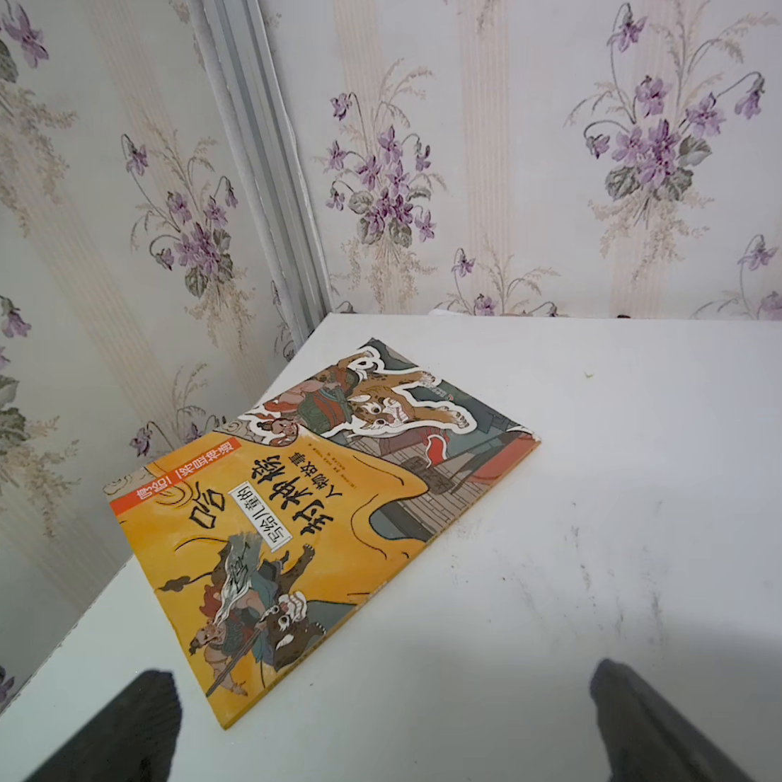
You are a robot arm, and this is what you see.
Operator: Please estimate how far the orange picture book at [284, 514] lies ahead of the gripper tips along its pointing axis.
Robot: about 17.0 centimeters
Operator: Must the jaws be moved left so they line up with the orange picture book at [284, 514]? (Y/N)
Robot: Y
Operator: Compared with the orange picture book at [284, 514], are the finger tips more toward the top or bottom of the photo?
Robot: bottom
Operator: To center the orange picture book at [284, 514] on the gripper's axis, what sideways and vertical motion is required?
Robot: 6.2 centimeters left, 9.0 centimeters down
